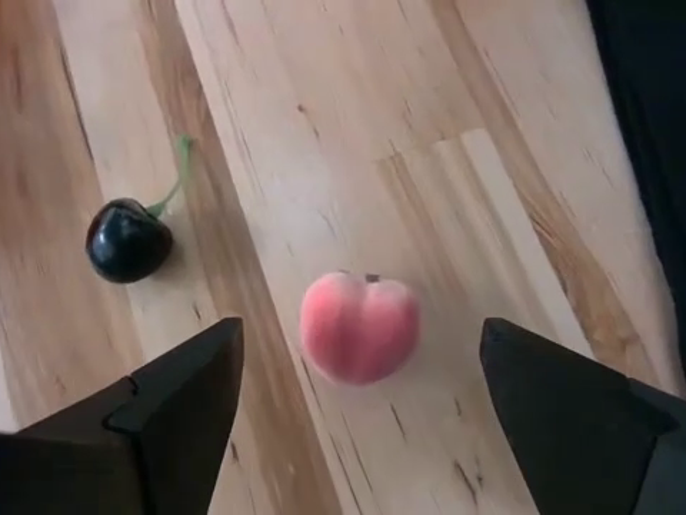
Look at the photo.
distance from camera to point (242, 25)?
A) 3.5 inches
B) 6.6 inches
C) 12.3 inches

B)

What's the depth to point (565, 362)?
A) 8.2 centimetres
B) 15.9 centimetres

A)

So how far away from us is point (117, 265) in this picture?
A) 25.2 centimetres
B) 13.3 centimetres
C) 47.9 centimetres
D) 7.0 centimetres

B)

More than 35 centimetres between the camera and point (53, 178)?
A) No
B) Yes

A)

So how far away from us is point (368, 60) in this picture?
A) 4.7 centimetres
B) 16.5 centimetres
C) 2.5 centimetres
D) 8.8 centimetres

B)

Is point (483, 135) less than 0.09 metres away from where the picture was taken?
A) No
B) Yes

A)

